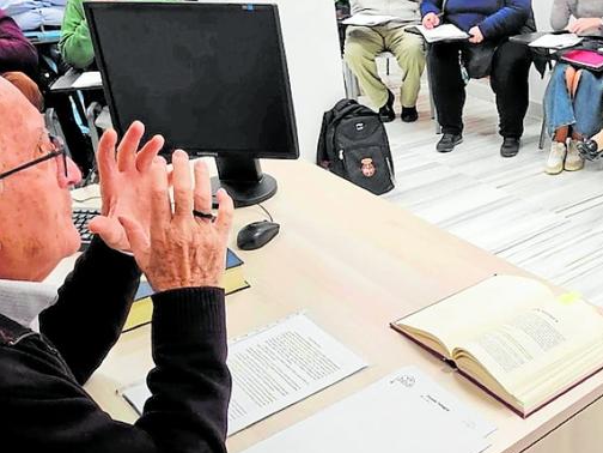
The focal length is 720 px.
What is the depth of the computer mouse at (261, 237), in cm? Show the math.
Edges: (236, 240), (280, 228)
Physical size ≈ 10.3 cm
Size in the image = √((280 - 236)² + (240 - 228)²) = 46 px
Distance = focal length · physical size / size in the image = 720 · 10.3 / 46 = 161.2 cm
